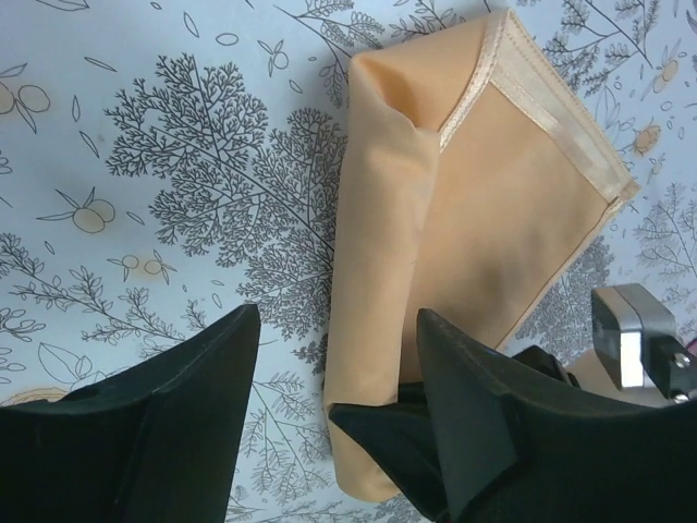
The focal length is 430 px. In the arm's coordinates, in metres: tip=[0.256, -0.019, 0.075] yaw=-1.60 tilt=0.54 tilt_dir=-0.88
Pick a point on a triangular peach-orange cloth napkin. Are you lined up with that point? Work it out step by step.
Triangular peach-orange cloth napkin: pixel (482, 177)
Where the gripper would land: (283, 244)
Offset right in the image ≈ 0.106 m
Offset up in the image ≈ 0.020 m
Image right, in the arm's axes = (cos(yaw), sin(yaw)) = (cos(-1.60), sin(-1.60)) = (-0.029, -1.000)
Image up, in the arm's axes = (-sin(yaw), cos(yaw)) = (1.000, -0.029)
Move = offset right × image right + offset up × image up = 0.106 × (-0.029, -1.000) + 0.020 × (1.000, -0.029) = (0.017, -0.107) m
Target = tip + move = (0.256, -0.019) + (0.017, -0.107) = (0.273, -0.126) m
Distance to move = √(0.017² + (-0.107)²) = 0.108 m
Lined up (within 0.02 m)? 0.108 ≥ 0.02, so no
